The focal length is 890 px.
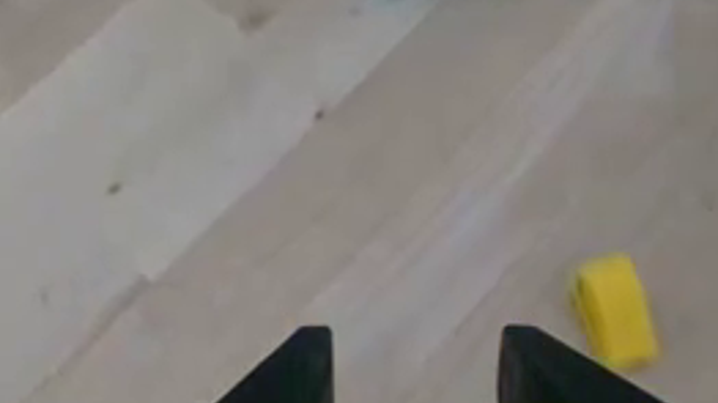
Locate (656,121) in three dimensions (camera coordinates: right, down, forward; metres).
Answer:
(0.119, -0.032, 0.359)

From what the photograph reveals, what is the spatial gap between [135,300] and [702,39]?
0.827 ft

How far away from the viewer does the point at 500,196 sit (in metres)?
0.346

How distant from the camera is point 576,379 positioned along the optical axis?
3.50 inches

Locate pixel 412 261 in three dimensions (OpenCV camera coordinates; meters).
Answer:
(0.020, 0.023, 0.336)

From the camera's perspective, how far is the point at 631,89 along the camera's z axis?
1.192 feet

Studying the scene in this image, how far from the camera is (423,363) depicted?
32.5cm

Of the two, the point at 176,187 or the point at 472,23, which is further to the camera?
the point at 472,23

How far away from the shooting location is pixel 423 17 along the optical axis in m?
0.369

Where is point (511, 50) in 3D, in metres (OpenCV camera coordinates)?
(0.062, -0.062, 0.366)

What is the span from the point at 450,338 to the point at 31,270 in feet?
0.518

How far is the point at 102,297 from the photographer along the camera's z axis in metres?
0.326

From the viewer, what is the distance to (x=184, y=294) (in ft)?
1.075

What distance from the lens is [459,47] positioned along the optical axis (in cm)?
36.5

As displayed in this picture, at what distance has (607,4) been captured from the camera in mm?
375

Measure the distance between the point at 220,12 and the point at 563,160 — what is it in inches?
5.95

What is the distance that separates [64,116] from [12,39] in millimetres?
42

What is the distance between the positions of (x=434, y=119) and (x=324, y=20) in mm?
62

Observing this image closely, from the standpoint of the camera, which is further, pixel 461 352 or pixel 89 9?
pixel 89 9

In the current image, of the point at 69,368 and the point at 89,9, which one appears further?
the point at 89,9

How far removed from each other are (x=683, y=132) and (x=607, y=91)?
0.112 ft
